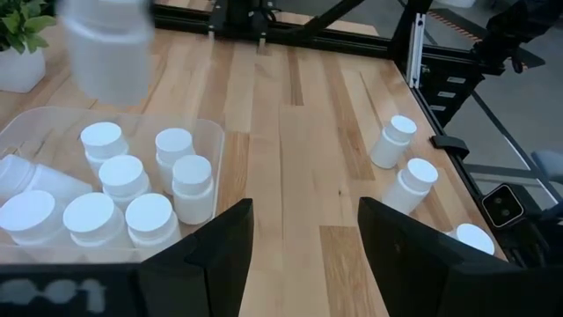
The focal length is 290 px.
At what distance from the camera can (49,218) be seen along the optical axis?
215 mm

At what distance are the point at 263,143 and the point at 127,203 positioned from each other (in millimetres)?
200

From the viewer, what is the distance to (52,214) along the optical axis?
0.217 m

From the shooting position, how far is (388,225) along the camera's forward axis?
0.264 ft

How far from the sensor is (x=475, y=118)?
2.180 meters

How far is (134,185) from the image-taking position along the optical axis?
250mm

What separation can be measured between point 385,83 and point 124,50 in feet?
1.759

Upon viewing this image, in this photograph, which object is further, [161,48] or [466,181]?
[161,48]

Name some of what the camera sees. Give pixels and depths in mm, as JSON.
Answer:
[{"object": "basket", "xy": [215, 140], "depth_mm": 325}]

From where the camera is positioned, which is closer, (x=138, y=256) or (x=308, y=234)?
(x=138, y=256)

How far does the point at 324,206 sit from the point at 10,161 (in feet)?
0.999

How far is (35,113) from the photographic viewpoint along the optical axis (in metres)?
0.283

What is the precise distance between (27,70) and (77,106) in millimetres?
78

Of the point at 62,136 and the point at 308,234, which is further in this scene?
the point at 62,136

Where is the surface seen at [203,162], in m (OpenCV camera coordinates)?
(-0.076, 0.001, 0.272)

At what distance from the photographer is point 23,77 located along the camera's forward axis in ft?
1.279

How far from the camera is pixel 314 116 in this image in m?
0.471

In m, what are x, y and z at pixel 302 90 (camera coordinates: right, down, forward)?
(0.034, -0.129, 0.519)
